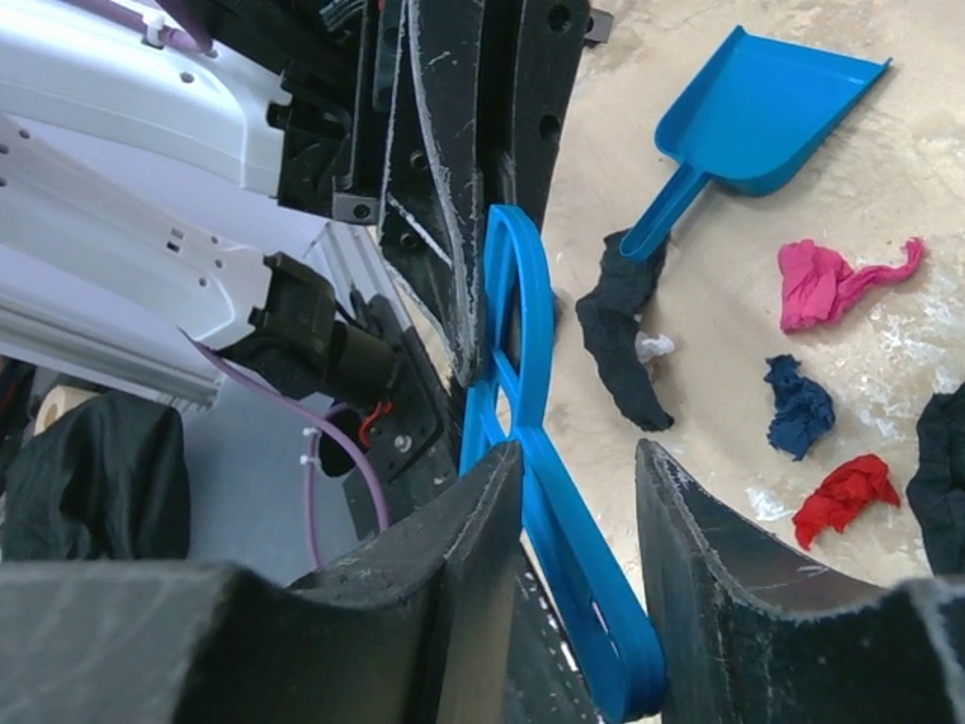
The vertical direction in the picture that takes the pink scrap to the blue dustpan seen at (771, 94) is up.
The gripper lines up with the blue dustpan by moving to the right.
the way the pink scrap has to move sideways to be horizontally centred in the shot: left.
